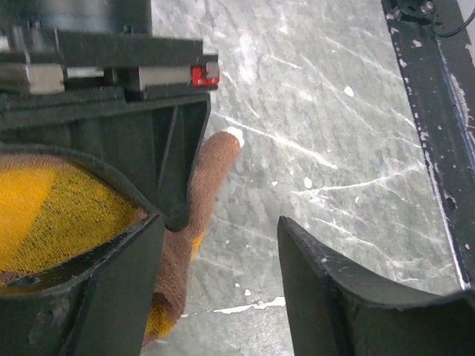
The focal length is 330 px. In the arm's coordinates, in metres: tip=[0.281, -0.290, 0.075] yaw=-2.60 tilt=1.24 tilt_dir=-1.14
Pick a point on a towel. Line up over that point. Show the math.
Towel: at (11, 213)
Where the gripper would land: (192, 244)
Gap right in the picture ≈ -0.099 m
Gap up in the picture ≈ 0.008 m
Picture right, in the arm's axes = (cos(yaw), sin(yaw)) = (cos(-2.60), sin(-2.60)) = (-0.857, -0.516)
Picture up, in the arm's axes = (-sin(yaw), cos(yaw)) = (0.516, -0.857)
Move = gap right × picture right + gap up × picture up = -0.099 × (-0.857, -0.516) + 0.008 × (0.516, -0.857) = (0.089, 0.044) m
Target = tip + move = (0.281, -0.290) + (0.089, 0.044) = (0.370, -0.246) m
Distance to move = √(0.089² + 0.044²) = 0.099 m
Lined up to begin with (within 0.02 m)? 0.099 ≥ 0.02, so no
